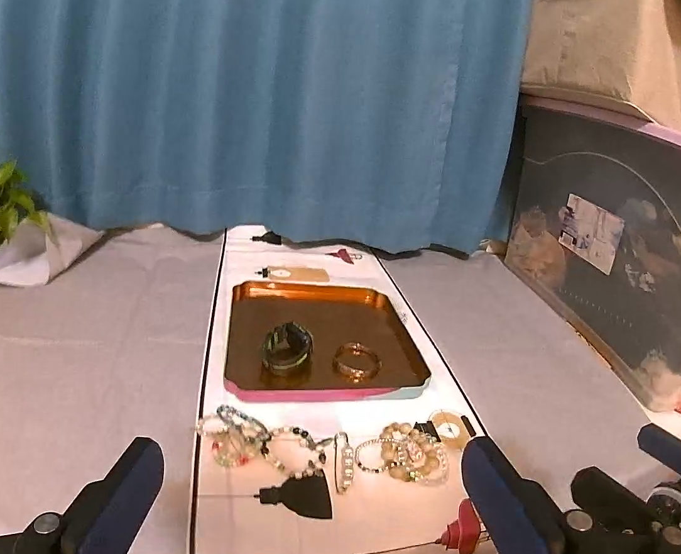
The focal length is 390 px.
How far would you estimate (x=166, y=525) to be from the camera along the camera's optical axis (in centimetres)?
24.6

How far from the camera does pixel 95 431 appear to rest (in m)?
0.315

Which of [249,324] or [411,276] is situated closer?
[249,324]

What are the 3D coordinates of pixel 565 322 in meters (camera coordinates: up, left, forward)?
(-0.076, -0.456, 0.684)

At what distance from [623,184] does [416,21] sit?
47.1cm

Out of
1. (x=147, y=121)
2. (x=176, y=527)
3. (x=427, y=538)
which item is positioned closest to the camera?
(x=176, y=527)

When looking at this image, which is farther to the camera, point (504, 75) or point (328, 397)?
point (504, 75)

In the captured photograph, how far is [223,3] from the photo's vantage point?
0.560 m

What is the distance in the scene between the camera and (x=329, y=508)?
0.965ft

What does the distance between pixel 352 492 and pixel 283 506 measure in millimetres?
66

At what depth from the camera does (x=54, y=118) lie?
0.552 metres

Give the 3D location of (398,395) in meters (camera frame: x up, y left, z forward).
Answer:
(-0.137, -0.070, 0.437)

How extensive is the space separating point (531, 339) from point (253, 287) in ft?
1.598

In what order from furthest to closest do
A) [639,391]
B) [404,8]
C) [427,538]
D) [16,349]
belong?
[404,8]
[639,391]
[16,349]
[427,538]

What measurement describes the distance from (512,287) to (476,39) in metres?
0.547

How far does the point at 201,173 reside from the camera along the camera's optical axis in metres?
0.706

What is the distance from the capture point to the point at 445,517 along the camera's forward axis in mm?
298

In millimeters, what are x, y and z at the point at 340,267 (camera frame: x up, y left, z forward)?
(19, -1, 760)

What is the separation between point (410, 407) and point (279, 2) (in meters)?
0.739

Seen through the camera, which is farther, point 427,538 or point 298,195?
point 298,195

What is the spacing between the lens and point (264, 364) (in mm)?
456

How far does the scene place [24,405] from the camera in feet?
1.030

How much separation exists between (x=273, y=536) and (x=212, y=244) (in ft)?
2.055
